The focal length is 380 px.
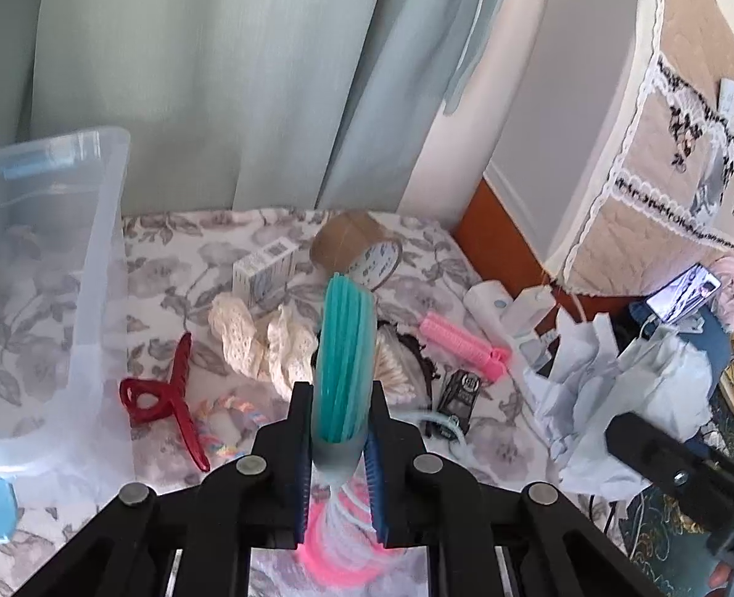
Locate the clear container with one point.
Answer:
(26, 267)

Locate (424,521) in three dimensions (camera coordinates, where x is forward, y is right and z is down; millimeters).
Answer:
(69, 13, 47)

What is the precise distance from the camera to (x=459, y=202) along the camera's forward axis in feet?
1.82

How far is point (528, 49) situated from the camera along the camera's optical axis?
378 millimetres

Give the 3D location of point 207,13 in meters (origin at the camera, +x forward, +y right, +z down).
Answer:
(0.248, -0.137, -0.258)

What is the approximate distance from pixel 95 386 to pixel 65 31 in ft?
1.23

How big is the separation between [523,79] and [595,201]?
0.18 meters

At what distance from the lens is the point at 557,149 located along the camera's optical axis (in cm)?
37.6

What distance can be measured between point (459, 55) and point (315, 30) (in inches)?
6.21

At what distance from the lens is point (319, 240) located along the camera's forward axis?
391mm

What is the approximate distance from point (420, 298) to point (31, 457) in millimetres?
413

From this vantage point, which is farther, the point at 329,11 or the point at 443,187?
the point at 443,187

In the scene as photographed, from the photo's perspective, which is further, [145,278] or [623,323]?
[623,323]

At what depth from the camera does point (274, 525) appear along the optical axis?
0.07 m

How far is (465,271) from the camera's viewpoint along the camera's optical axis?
1.693 feet

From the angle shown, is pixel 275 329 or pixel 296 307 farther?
pixel 296 307

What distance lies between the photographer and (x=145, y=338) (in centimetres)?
31.7

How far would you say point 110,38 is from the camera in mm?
243
